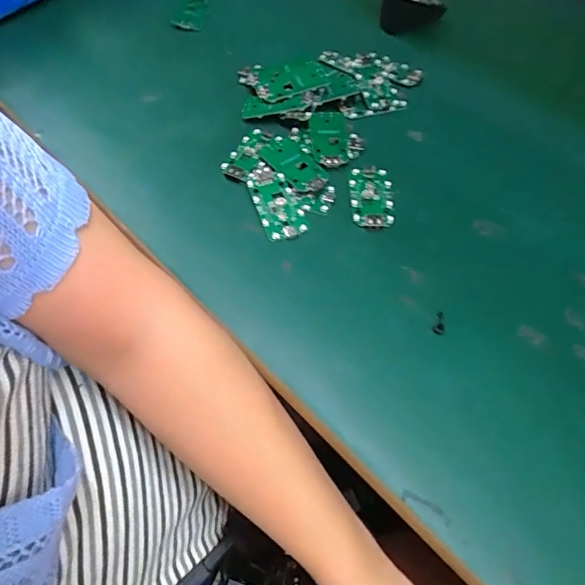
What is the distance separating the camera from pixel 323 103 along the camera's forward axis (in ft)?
1.266

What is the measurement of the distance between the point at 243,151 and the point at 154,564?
0.328 metres

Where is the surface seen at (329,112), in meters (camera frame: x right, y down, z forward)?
(0.032, -0.156, 0.385)

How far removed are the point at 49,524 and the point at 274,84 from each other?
0.359 metres

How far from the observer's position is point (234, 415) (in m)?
0.244

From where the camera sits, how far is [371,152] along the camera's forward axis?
40.5 centimetres

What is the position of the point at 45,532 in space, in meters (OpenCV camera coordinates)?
(-0.105, 0.102, 0.188)

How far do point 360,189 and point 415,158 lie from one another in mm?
101

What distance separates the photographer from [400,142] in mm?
392

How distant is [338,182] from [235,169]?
0.269ft

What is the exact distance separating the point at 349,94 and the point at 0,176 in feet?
0.993

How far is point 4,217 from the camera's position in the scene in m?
0.175

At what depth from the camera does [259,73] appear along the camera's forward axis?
0.408m

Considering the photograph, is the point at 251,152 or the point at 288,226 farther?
the point at 251,152

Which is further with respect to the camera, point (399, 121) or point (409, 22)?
point (409, 22)

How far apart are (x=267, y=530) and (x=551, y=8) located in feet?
2.641

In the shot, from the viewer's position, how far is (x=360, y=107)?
0.399 meters

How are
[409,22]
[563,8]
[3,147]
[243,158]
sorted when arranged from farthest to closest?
[563,8], [409,22], [243,158], [3,147]

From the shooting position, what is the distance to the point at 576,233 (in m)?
0.514

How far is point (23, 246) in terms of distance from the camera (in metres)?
0.182

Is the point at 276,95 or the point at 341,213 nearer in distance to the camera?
the point at 341,213

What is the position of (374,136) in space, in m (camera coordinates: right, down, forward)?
(0.072, -0.138, 0.391)

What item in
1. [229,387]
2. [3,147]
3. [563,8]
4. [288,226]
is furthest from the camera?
[563,8]
